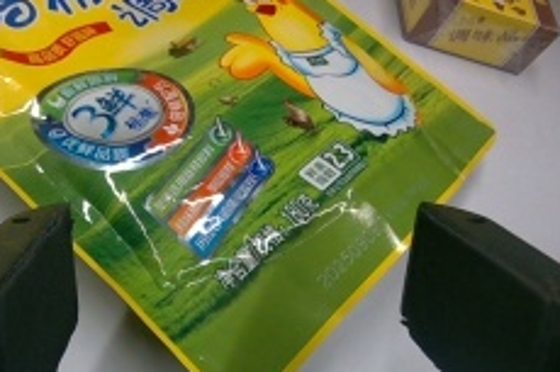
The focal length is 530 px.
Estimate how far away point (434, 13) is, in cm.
21.0
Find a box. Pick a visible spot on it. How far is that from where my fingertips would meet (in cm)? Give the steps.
Where the fingertips would meet: at (230, 240), depth ≈ 10.8 cm
Box: at (478, 13), depth ≈ 20.9 cm
Ahead = object depth - fingertip depth = 20.9 - 10.8 = 10.1 cm
Right of the fingertips ≈ 10.3 cm
Down from the fingertips ≈ -9.5 cm
Total distance = √(ahead² + right² + down²) = √(10.1² + 10.3² + (-9.5)²) = 17.3 cm
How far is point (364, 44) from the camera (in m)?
0.184
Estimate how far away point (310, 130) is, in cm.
14.4
